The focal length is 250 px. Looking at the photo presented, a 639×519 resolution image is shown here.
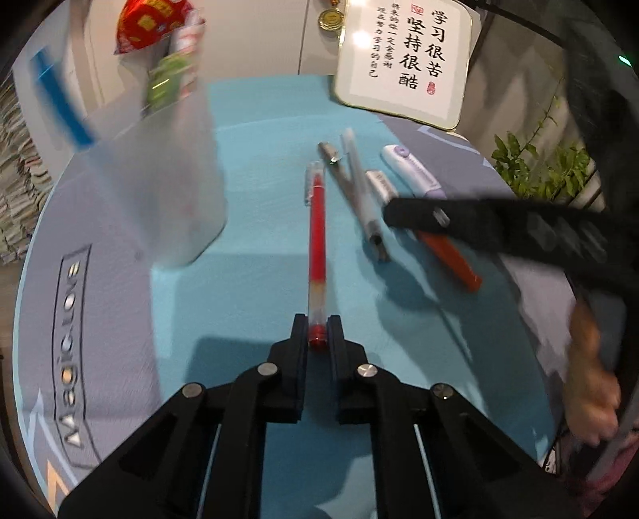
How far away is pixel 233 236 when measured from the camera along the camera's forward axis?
0.151 m

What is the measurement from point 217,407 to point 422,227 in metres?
0.110

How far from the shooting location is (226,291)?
0.131 m

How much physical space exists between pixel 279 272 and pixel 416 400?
102mm

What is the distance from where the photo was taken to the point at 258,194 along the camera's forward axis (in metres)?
0.172

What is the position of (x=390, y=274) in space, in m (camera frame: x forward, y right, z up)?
(0.152, 0.044, -0.009)

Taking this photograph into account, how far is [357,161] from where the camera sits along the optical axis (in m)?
0.205

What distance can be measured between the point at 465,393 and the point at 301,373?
11.0cm

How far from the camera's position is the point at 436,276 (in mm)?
157

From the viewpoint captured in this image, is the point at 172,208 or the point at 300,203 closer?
the point at 172,208

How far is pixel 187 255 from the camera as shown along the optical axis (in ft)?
0.431

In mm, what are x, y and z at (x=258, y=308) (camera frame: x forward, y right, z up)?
(129, -34, -26)

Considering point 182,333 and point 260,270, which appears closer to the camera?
point 182,333

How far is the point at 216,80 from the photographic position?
431mm

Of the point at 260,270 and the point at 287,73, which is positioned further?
the point at 287,73

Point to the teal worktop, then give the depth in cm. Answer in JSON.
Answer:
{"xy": [256, 280], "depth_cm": 13.8}

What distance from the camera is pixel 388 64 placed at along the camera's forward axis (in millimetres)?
238

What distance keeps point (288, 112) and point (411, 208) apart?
217mm
